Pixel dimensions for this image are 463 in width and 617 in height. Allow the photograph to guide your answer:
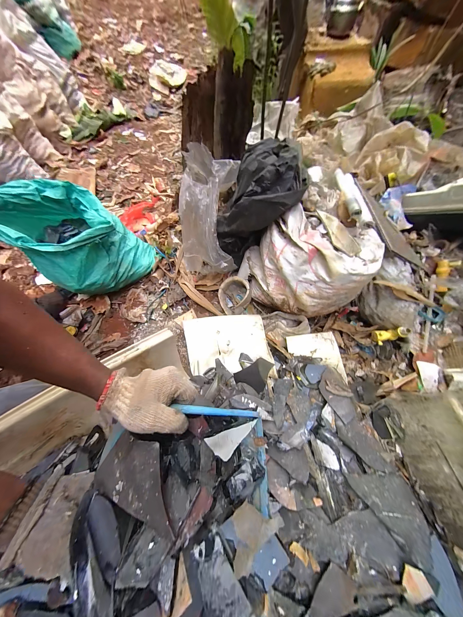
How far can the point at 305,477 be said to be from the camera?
1.490 ft

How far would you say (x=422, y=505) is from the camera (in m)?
0.41

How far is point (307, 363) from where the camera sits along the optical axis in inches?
24.21

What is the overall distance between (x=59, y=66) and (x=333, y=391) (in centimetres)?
270.1

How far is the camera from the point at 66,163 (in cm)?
137.6

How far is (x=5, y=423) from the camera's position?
0.31 m

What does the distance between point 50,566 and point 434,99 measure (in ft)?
9.50

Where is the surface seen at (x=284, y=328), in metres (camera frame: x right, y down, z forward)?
(0.172, 0.065, 0.648)

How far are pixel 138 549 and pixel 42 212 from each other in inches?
38.88

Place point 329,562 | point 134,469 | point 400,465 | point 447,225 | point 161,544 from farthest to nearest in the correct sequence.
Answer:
point 447,225
point 400,465
point 329,562
point 134,469
point 161,544

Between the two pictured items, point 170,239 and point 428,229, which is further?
point 170,239

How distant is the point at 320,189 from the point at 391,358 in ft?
1.80

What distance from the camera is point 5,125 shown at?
1.12 m

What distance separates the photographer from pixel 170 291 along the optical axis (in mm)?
832

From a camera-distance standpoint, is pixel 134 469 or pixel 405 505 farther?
pixel 405 505

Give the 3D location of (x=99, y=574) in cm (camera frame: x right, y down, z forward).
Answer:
(-15.4, 31.2, 23.3)

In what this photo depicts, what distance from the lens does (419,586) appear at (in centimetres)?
35.0

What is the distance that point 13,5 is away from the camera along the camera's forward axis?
128.6cm

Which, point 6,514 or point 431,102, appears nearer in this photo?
point 6,514

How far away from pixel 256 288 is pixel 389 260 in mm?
381

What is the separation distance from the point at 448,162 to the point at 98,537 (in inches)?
58.00

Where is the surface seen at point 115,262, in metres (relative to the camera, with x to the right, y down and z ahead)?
(-0.448, -0.177, 0.771)

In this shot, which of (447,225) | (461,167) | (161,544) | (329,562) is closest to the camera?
(161,544)
